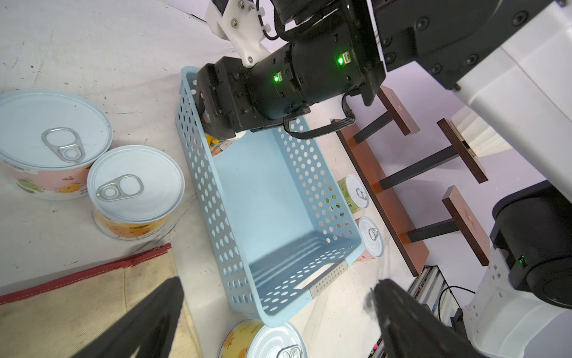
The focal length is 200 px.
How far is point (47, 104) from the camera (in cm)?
17.2
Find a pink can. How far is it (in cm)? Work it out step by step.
Pixel: (53, 145)
Edges: (56, 92), (56, 199)
Apparent span = 199 - 92 = 107 px
Real span ≈ 9.1 cm
Depth = focal length × real span / apparent span = 200 × 9.1 / 107 = 17.0 cm
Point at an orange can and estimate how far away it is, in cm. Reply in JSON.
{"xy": [135, 185], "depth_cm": 18.7}
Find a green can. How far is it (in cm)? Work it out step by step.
Pixel: (353, 193)
Edges: (346, 176), (362, 209)
Apparent span = √((362 - 346)² + (209 - 176)²) = 37 px
Real span ≈ 7.3 cm
Depth = focal length × real span / apparent span = 200 × 7.3 / 37 = 39.5 cm
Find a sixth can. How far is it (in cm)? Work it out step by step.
Pixel: (371, 237)
Edges: (370, 259), (371, 219)
Apparent span = √((371 - 370)² + (259 - 219)²) = 40 px
Real span ≈ 7.8 cm
Depth = focal length × real span / apparent span = 200 × 7.8 / 40 = 39.0 cm
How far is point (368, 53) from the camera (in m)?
0.145
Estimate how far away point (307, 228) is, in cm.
37.5
